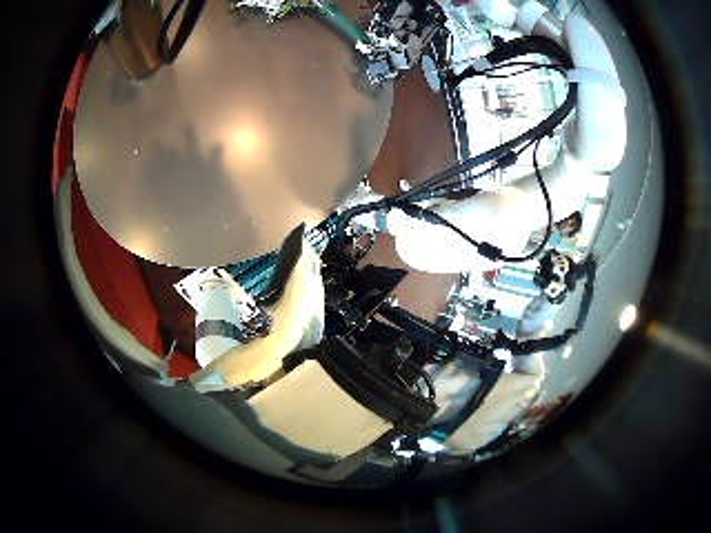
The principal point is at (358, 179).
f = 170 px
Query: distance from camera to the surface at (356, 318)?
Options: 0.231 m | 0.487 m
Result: 0.231 m
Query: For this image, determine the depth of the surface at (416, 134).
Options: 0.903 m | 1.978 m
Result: 1.978 m
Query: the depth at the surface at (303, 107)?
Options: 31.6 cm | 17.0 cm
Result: 31.6 cm
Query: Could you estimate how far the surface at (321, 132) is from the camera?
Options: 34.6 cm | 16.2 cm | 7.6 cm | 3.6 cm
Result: 34.6 cm
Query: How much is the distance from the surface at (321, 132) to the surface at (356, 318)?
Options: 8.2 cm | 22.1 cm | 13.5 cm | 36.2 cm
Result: 36.2 cm
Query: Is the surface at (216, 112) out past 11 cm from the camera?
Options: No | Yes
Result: Yes
